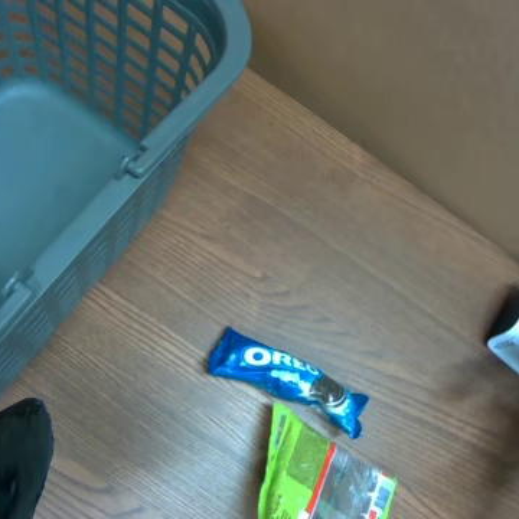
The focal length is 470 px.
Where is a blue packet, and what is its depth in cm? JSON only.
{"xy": [247, 361], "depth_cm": 51.6}
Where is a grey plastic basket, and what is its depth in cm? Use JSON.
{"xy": [19, 107], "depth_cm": 54.8}
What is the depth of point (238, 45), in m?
0.343
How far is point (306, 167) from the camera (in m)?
0.656
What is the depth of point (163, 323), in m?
0.535
